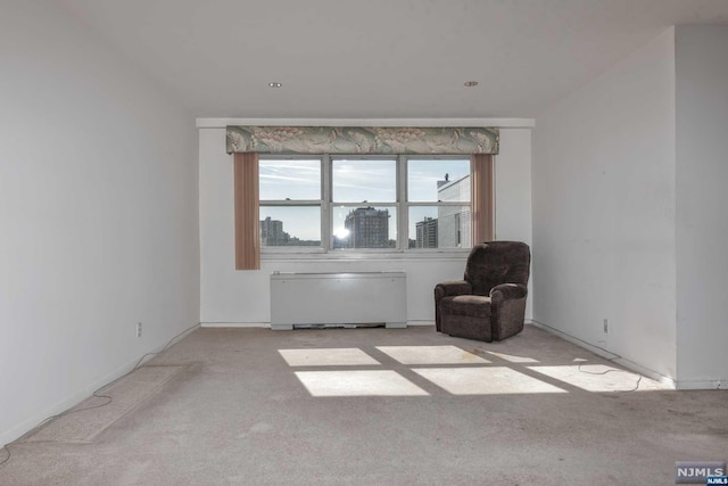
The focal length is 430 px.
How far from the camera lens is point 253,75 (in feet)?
12.9

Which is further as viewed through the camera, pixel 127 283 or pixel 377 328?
pixel 377 328

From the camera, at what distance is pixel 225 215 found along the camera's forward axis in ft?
18.1

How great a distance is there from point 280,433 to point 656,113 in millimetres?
3479

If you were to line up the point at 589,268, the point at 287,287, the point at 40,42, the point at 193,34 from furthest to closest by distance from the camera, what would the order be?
the point at 287,287
the point at 589,268
the point at 193,34
the point at 40,42

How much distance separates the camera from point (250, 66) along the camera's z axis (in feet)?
12.2

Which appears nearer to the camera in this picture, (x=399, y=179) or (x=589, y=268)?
(x=589, y=268)

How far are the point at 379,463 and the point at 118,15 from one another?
10.4 feet

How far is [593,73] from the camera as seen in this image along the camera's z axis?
398 cm

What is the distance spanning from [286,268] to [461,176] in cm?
259

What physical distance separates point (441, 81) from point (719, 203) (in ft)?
7.93

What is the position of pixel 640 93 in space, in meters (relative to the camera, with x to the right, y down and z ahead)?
(2.21, -1.19, 3.46)

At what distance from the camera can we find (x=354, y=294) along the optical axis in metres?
5.34

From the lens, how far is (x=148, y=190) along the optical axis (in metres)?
4.00

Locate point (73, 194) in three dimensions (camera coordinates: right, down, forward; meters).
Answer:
(-1.92, -0.32, 2.86)

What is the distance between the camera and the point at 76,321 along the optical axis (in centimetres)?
288

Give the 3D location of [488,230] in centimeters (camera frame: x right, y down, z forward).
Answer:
(159, -16, 554)

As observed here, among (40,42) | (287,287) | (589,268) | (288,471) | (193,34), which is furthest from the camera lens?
(287,287)

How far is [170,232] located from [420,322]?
124 inches

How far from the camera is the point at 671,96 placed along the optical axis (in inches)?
123

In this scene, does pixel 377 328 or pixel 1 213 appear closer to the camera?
pixel 1 213

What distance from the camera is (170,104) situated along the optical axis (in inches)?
178

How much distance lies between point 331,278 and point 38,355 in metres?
3.20
